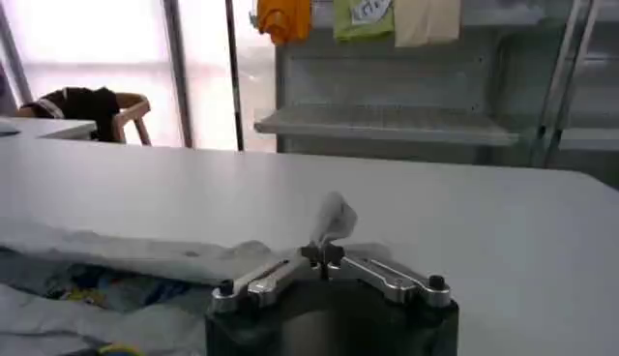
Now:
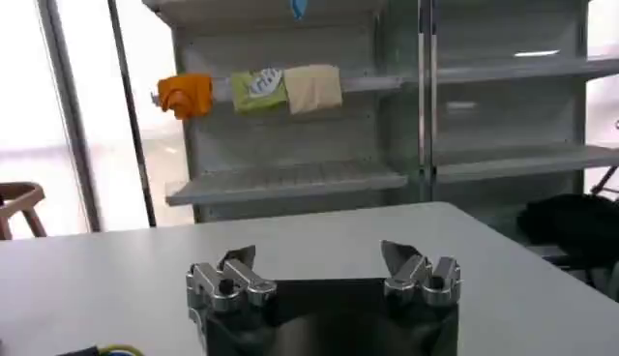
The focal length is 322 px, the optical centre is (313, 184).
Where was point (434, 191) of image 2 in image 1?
[554, 156]
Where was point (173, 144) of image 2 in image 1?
[263, 72]
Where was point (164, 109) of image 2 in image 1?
[261, 32]
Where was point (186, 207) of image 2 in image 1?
[270, 135]
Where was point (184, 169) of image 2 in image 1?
[272, 97]
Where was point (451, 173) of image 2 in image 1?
[579, 138]
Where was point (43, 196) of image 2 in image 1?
[149, 109]
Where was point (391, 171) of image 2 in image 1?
[498, 126]
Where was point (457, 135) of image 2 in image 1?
[595, 93]
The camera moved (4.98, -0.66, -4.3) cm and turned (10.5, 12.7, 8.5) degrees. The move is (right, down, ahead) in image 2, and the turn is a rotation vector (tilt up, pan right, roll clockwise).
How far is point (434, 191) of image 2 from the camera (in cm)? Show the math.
Same point in image 1: (554, 156)
Lens distortion: small
With the camera's turn undone = (554, 156) rotated by (-10.5, -12.7, -8.5) degrees = (454, 189)
Disparity in x = 454 - 434 = 20 px
Pixels from centre = 454 - 313 = 141 px
Depth = (focal length × move right - pixels from centre × move ahead) / disparity = (322 × 4.98 - 141 × (-4.3)) / 20 = (1603.56 - (-606.3)) / 20 = 2209.86 / 20 = 110.5 cm
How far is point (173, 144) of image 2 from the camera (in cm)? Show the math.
Same point in image 1: (263, 72)
Lens distortion: small
With the camera's turn undone = (263, 72) rotated by (-10.5, -12.7, -8.5) degrees = (178, 144)
Disparity in x = 178 - 173 = 5 px, too small to triangulate
Estimated depth ≈ 170.5 cm
